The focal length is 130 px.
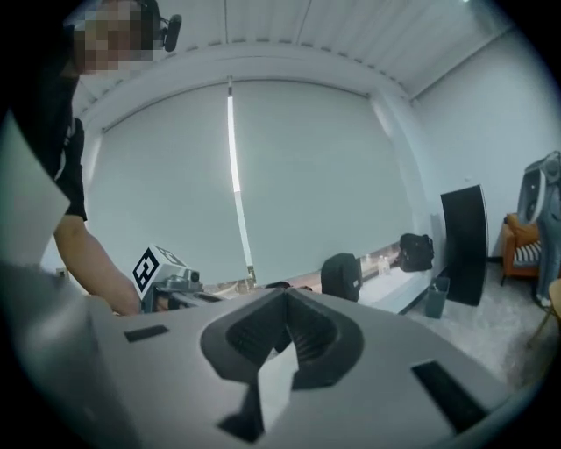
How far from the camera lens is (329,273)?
2.546 feet

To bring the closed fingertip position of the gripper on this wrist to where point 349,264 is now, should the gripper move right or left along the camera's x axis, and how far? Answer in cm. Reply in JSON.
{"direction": "right", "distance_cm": 41.3}

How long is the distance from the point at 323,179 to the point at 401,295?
1.188 meters

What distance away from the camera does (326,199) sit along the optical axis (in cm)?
97.2

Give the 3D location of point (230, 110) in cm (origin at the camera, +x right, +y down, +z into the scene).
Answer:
(-48.9, -95.4, 87.2)

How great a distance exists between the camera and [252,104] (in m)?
0.911

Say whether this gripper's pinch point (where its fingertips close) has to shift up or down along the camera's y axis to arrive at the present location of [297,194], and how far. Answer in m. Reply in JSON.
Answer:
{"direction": "up", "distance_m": 0.260}

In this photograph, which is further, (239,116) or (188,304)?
(239,116)

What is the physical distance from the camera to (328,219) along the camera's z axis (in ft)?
3.156

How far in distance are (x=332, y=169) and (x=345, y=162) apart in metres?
0.169

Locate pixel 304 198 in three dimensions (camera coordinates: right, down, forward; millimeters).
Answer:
(122, -177, 937)

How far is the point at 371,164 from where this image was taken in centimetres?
110.6

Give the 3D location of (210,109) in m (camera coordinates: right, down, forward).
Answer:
(-0.665, -0.989, 0.838)

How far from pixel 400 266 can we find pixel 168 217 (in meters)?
2.005

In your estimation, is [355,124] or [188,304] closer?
[188,304]

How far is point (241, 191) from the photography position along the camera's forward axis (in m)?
0.853

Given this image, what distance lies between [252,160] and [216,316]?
0.986 m

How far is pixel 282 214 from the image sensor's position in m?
0.897

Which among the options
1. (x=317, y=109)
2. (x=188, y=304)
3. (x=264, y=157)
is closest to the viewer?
(x=188, y=304)

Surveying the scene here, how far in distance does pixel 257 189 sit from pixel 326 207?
1.698 feet

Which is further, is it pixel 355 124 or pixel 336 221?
pixel 355 124

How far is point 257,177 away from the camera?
0.880 m

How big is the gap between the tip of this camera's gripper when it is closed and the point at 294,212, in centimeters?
81.9

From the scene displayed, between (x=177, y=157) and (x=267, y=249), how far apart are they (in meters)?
0.977

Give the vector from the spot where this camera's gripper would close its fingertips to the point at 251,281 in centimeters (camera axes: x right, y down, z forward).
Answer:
(-24.0, 33.9, 73.2)

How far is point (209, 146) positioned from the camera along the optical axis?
82.7 cm

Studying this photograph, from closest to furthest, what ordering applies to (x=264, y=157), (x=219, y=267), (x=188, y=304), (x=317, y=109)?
(x=188, y=304) → (x=219, y=267) → (x=264, y=157) → (x=317, y=109)
